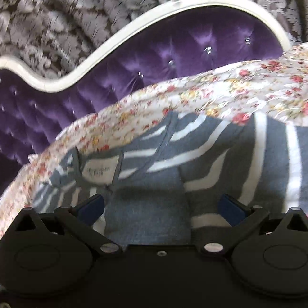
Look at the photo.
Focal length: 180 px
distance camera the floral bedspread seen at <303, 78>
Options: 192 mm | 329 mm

192 mm

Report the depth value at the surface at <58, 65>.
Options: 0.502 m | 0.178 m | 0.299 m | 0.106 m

0.502 m

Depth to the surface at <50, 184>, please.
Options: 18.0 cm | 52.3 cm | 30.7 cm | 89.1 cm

30.7 cm

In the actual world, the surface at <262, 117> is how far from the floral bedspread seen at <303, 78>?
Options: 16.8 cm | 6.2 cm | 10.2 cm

16.8 cm

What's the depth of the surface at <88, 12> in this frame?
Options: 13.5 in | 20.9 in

13.5 in

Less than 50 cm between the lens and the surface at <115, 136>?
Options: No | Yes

Yes

